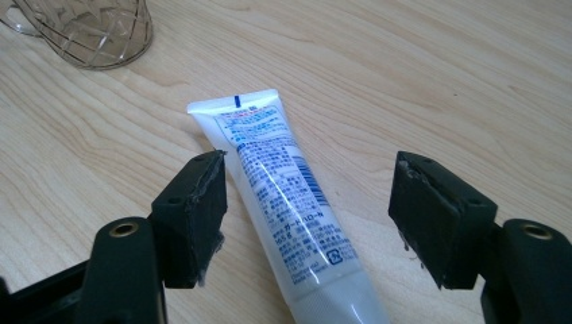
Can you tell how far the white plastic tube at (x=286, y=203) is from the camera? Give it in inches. 5.4 in
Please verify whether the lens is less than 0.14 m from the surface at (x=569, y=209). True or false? false
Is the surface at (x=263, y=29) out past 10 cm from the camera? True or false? true
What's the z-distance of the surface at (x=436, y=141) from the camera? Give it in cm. 20.9 cm
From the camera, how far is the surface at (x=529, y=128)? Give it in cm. 22.3 cm
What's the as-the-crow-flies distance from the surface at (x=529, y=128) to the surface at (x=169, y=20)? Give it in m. 0.297 m
